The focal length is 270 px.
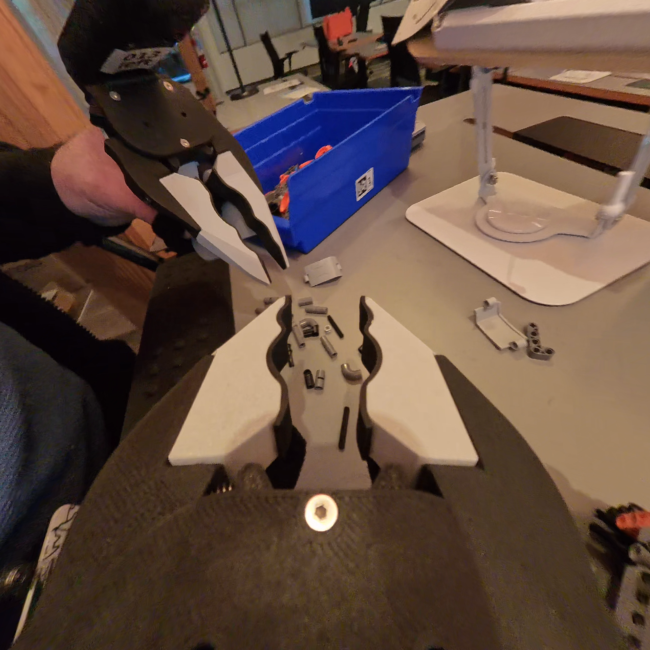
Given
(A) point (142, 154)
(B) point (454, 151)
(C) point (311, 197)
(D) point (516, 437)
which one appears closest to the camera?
(D) point (516, 437)

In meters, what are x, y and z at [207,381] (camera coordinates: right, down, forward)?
(-0.035, 0.017, 0.082)

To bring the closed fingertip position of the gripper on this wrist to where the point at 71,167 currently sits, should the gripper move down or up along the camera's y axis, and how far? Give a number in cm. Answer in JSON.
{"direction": "up", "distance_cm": 10.9}

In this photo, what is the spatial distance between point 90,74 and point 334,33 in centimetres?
599.7

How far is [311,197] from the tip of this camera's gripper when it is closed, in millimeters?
211

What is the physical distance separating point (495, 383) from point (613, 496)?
0.272 feet

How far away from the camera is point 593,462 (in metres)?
0.169

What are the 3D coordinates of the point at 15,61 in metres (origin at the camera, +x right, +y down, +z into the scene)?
(-0.473, -0.403, 0.416)

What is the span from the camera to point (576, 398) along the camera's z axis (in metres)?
0.193

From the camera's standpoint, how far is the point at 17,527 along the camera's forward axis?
15.7 cm

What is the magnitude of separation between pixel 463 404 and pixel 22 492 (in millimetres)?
247

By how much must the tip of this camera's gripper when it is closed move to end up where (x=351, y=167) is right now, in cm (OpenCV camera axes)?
(3.3, -18.5, 19.3)

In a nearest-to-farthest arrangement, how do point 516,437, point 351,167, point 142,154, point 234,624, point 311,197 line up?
point 234,624
point 516,437
point 142,154
point 311,197
point 351,167

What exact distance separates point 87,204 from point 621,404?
43.6 centimetres

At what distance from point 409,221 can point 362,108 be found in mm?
242

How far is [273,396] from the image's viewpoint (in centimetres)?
7.7

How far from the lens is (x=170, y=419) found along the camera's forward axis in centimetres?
7.1

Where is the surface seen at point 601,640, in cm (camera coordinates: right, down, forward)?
(4.0, 4.6, 4.0)

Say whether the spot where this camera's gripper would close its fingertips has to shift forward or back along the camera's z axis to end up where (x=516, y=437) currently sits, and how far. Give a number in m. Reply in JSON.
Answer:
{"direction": "back", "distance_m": 0.085}

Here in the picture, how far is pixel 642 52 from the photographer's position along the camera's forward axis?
15.6cm

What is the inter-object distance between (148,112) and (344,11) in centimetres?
614.0

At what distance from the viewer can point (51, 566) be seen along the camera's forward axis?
6.26 inches

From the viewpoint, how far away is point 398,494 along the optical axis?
52 millimetres

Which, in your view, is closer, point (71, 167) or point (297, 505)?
point (297, 505)

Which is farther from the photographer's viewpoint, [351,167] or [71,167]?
[351,167]

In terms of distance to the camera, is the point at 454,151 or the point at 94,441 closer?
the point at 94,441

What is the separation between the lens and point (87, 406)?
24.0 centimetres
